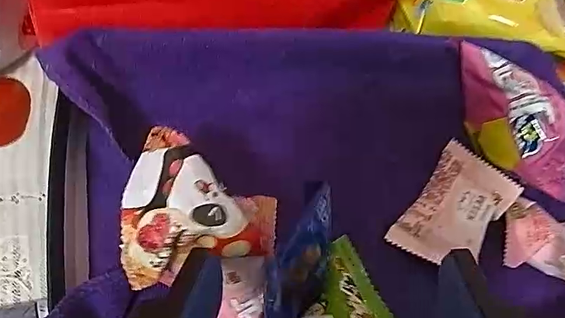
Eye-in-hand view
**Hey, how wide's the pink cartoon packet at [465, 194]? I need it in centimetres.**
4.3 centimetres.

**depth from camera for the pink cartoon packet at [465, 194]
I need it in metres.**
0.262 metres.

